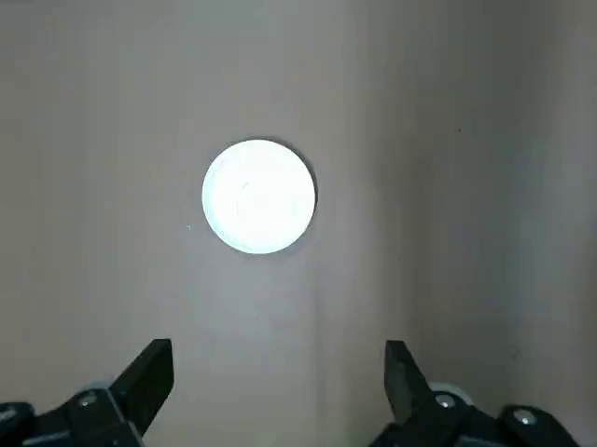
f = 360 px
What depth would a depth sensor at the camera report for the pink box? No pink box in view, so I can't say.
What's the distance to pixel 11,280 from the camera position? Somewhere near 64.5cm.
